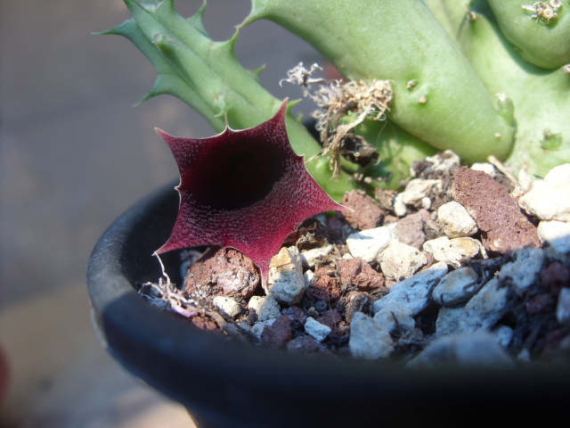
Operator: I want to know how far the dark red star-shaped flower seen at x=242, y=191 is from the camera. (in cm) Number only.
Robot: 10.1
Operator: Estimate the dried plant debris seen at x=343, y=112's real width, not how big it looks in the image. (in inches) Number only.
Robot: 0.5
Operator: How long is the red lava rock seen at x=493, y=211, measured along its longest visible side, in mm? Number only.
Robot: 15
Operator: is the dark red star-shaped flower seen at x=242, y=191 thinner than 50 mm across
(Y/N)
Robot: Y
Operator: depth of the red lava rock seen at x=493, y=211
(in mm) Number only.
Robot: 94
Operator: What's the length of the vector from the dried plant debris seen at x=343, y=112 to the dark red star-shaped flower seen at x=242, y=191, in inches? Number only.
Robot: 0.8
